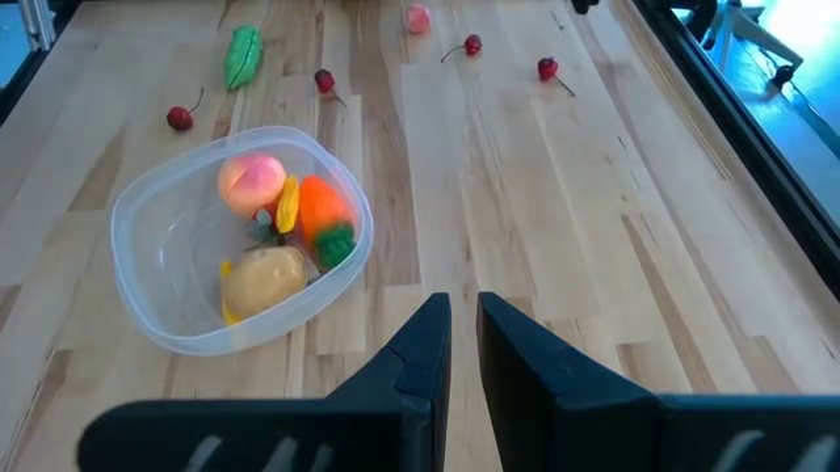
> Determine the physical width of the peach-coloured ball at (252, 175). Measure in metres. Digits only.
0.052
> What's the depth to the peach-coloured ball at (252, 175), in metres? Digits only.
0.333
